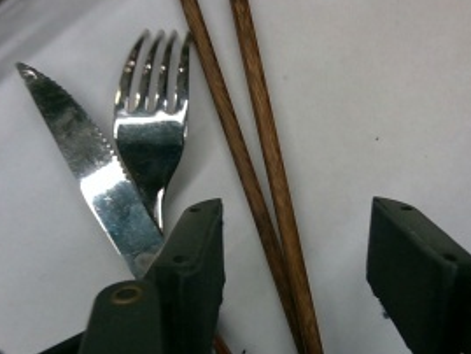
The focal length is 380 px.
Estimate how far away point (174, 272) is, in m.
0.070
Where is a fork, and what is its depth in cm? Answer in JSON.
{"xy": [151, 100], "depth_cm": 12.9}
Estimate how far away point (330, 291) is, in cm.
13.7
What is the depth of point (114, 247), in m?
0.137
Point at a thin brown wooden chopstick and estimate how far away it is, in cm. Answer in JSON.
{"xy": [251, 53], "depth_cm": 14.4}
